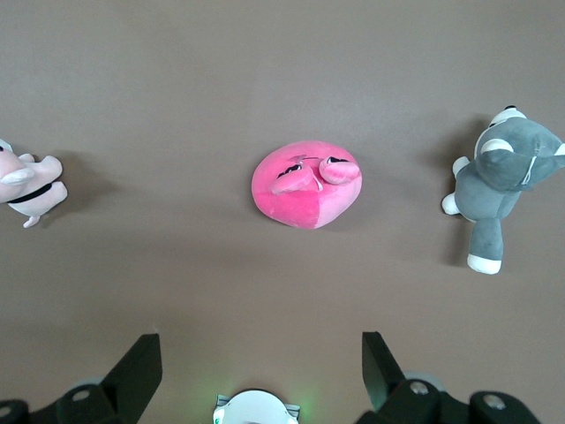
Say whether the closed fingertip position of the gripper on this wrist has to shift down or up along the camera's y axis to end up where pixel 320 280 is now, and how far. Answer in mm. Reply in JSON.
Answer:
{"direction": "down", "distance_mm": 77}

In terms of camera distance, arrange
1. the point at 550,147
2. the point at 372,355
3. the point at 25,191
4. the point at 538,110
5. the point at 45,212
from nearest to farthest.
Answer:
1. the point at 372,355
2. the point at 550,147
3. the point at 25,191
4. the point at 538,110
5. the point at 45,212

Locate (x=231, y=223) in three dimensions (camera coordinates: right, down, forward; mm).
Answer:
(-105, 21, 679)

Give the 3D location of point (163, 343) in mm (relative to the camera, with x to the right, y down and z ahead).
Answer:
(-258, 277, 726)

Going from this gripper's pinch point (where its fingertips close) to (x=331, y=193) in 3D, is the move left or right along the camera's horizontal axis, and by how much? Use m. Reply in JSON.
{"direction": "right", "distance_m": 0.082}

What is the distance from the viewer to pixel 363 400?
739 mm

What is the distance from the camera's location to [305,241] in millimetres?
683

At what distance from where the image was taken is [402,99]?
633 mm

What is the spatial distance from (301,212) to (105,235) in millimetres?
418

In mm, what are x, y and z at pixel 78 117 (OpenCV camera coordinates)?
(-396, -185, 649)

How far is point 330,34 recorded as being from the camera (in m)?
0.62

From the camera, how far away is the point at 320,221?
56.3 cm

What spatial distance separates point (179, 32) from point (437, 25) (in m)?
0.47

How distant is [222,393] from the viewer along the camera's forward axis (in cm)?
74.4

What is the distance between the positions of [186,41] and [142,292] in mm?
502

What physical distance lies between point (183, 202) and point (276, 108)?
25.8 centimetres

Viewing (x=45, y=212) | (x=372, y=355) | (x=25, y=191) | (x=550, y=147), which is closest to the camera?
(x=372, y=355)

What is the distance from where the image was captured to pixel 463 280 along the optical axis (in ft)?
2.26

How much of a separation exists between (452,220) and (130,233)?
0.64 metres

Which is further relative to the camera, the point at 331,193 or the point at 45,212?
the point at 45,212

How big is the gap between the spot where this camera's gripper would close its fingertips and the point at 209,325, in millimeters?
599

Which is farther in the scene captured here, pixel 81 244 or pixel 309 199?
pixel 81 244

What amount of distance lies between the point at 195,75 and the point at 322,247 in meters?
0.41

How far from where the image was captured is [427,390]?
0.333 feet

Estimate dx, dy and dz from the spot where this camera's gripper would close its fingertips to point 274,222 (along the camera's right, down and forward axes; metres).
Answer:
(-0.008, -0.042, 0.512)

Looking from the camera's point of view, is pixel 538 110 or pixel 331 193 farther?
pixel 538 110

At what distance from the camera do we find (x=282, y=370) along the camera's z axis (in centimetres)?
73.1
